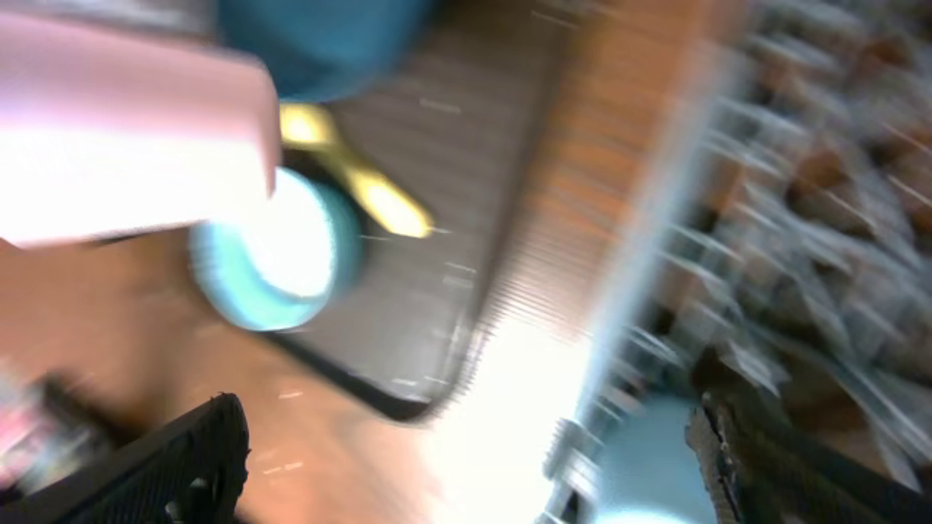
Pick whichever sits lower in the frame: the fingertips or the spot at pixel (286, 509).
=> In the frame, the spot at pixel (286, 509) appears lower than the fingertips.
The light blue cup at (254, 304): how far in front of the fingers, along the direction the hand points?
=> Roughly 25.0 cm ahead of the tips.
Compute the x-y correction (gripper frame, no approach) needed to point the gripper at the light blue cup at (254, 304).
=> Go 16.5 cm left and 11.6 cm down.
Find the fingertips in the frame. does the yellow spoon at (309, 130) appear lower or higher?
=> In the frame, the yellow spoon at (309, 130) appears higher than the fingertips.
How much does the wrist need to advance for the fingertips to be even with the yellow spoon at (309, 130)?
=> The yellow spoon at (309, 130): 30.2 cm.
